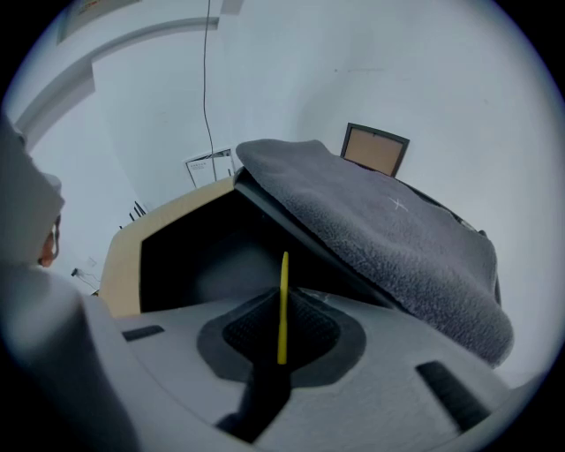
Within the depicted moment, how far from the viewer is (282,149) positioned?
127mm

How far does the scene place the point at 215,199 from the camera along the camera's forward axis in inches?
4.81

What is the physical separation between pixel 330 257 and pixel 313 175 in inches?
2.54

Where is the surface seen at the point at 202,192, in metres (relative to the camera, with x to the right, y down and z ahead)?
(-0.171, -0.066, 0.255)

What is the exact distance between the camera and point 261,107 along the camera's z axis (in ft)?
1.58

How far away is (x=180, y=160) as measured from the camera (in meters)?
0.62

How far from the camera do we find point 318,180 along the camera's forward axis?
9.5 cm

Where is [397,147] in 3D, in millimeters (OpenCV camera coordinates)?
(228, -150, 195)

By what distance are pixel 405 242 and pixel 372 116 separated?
12.49 inches

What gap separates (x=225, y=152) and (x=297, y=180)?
871mm

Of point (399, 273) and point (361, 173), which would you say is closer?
point (399, 273)

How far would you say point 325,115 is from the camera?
0.30 m

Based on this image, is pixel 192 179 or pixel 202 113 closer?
pixel 202 113

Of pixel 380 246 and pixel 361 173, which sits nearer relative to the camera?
pixel 380 246

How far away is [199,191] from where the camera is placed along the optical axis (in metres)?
0.26

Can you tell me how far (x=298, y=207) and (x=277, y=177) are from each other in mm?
31

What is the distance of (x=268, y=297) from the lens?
0.292ft

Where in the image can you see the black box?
[199, 255]
